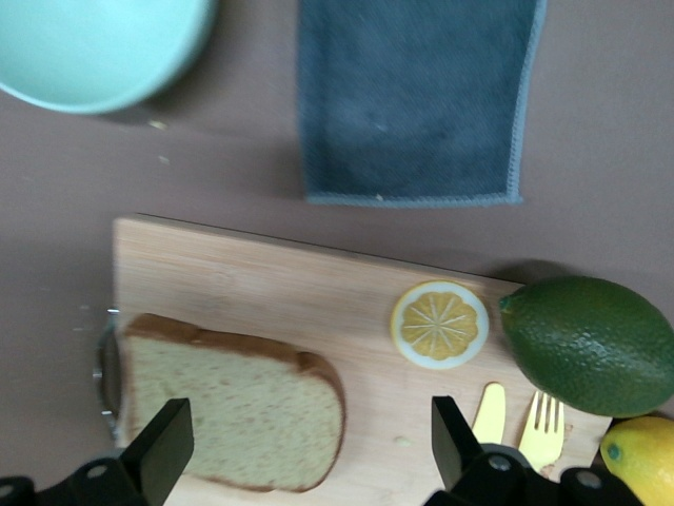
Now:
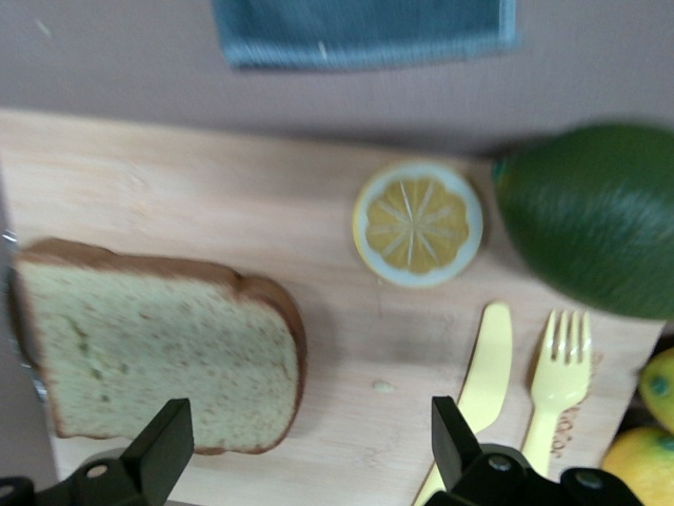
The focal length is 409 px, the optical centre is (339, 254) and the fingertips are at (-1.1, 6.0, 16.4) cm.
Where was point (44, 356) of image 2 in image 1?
[136, 408]
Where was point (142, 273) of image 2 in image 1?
[227, 351]
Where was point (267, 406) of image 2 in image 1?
[313, 455]
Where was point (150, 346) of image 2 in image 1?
[223, 405]
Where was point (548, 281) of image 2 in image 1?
[536, 381]
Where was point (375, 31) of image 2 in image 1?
[418, 188]
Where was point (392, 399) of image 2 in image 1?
[409, 451]
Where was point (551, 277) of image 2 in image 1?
[538, 380]
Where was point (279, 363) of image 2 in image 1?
[326, 422]
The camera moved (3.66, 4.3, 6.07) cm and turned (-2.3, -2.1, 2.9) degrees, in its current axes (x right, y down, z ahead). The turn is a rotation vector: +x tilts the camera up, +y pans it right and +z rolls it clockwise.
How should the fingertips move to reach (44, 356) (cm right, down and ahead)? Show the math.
Match in image 1: (136, 408)
Lens distortion: small
With the camera's turn undone = (136, 408) rotated by (2.3, 2.1, -2.9) degrees = (164, 396)
Parallax in x = 164 - 44 = 120 px
Pixels from centre = 164 - 339 = -175 px
Depth = (focal length · move right - pixels from centre · move ahead) / parallax = (409 · 3.66 - (-175) · 6.07) / 120 = (1496.94 - (-1062.25)) / 120 = 2559.19 / 120 = 21.3 cm
Right of the camera ≈ -15.5 cm
Down from the camera ≈ 5.4 cm
From the fingertips = (right, down, depth) - fingertips = (-15.5, 5.4, 21.3) - (-1.1, 6.0, 16.4) = (-14.4, -0.6, 4.9) cm
Is that point where the fingertips would close? no
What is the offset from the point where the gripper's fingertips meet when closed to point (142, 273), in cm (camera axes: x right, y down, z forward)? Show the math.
Match in image 1: (227, 351)
Lens distortion: small
With the camera's turn undone = (227, 351) rotated by (2.3, 2.1, -2.9) degrees = (248, 338)
Parallax in x = 248 - 142 = 106 px
Pixels from centre = 248 - 339 = -91 px
Depth = (focal length · move right - pixels from centre · move ahead) / parallax = (409 · 3.66 - (-91) · 6.07) / 106 = (1496.94 - (-552.37)) / 106 = 2049.31 / 106 = 19.3 cm
Right of the camera = (x - centre x) · depth / focal length = (142 - 339) · 19.3 / 409 = -9.3 cm
Down from the camera = (y - centre y) · depth / focal length = (273 - 254) · 19.3 / 409 = 0.9 cm
From the fingertips = (right, down, depth) - fingertips = (-9.3, 0.9, 19.3) - (-1.1, 6.0, 16.4) = (-8.2, -5.1, 2.9) cm
Is that point where the fingertips would close? no
